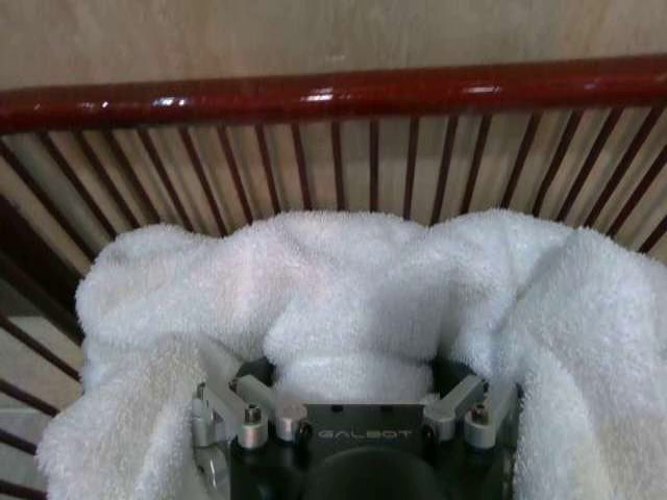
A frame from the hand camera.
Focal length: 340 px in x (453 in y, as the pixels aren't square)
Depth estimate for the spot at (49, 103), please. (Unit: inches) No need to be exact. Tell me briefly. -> Roughly 7 inches from the viewpoint.
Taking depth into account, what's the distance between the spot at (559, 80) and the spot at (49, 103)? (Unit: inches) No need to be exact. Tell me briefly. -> It comes to 10 inches.
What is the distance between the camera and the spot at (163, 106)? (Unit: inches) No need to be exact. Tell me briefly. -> 6 inches.
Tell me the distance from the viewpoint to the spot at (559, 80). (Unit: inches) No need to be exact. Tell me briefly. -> Maybe 6 inches.
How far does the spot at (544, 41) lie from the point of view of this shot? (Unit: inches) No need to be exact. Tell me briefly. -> About 6 inches from the camera.
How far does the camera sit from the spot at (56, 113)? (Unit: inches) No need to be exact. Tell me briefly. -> I'd estimate 7 inches.
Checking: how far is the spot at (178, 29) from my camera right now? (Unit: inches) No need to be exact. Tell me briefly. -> It's about 7 inches away.
